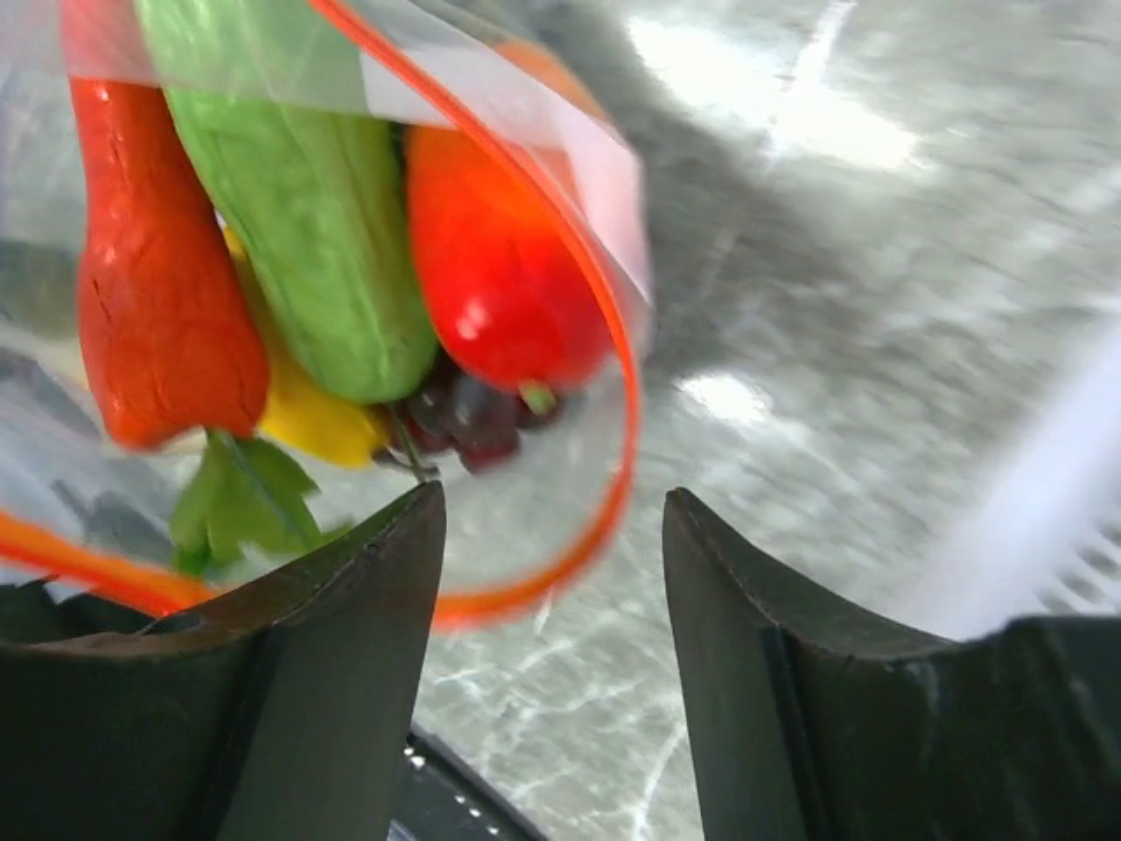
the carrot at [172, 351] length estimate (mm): 85
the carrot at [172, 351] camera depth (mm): 160
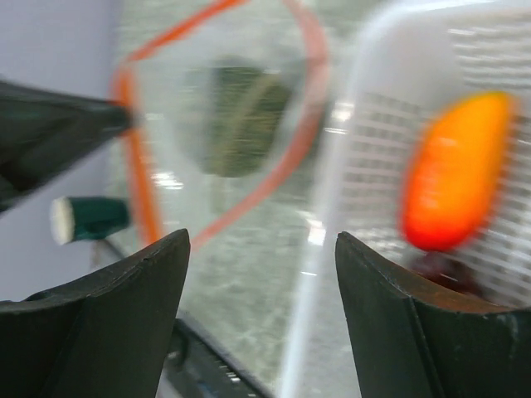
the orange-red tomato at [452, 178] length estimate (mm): 104
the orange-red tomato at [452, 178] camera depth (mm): 205
